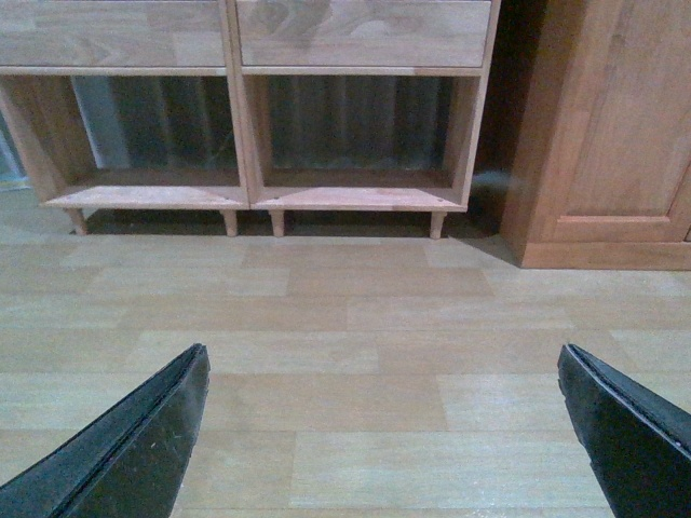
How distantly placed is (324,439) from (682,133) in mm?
976

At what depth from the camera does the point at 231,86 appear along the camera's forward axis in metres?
0.91

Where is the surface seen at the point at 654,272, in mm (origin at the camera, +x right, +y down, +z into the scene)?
(810, 23, 1114)

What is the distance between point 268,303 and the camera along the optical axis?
101.1cm

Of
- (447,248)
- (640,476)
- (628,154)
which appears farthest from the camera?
(447,248)

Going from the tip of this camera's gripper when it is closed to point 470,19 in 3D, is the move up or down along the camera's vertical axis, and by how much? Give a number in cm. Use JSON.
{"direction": "up", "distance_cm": 50.4}

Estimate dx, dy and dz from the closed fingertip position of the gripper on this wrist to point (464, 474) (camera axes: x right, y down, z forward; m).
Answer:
(0.172, 0.295, 0.544)

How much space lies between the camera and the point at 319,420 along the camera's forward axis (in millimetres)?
732

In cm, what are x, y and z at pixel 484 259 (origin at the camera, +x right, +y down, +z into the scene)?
(37.8, -1.2, 116.9)

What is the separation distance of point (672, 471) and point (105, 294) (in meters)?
1.15

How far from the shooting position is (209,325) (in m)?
0.95

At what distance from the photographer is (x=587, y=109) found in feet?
2.91

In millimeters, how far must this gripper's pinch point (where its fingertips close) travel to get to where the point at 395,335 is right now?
842

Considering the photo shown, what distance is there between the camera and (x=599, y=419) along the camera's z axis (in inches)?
3.37

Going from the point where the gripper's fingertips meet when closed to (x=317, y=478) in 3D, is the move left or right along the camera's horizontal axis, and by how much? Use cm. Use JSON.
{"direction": "left", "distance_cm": 4.8}

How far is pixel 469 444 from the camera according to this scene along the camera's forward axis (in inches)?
27.27

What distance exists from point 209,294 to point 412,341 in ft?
1.62

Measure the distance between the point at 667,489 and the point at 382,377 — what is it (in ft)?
2.53

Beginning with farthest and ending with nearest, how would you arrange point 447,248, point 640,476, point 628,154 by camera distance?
point 447,248 → point 628,154 → point 640,476

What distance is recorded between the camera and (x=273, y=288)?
1.06m

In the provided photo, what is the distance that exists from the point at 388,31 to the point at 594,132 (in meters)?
0.49

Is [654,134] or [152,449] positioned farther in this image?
[654,134]

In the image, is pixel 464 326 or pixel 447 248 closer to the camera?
pixel 464 326

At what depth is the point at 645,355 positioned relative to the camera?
2.858ft

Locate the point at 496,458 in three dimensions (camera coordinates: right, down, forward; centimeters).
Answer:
(23.7, 30.5, 67.0)

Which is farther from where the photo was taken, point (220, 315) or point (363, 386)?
point (220, 315)

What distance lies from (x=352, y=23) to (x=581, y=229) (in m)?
0.70
